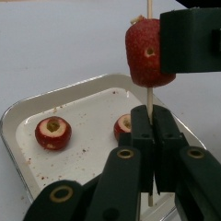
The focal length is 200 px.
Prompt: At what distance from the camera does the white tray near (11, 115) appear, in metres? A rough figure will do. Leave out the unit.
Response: 0.18

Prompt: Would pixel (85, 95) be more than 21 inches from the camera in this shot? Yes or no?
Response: No

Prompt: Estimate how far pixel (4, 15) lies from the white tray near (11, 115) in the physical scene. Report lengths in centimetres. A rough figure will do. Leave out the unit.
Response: 21

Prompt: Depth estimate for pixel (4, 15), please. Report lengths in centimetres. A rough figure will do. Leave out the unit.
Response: 32

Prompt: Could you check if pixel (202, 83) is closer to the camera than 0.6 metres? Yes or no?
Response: Yes

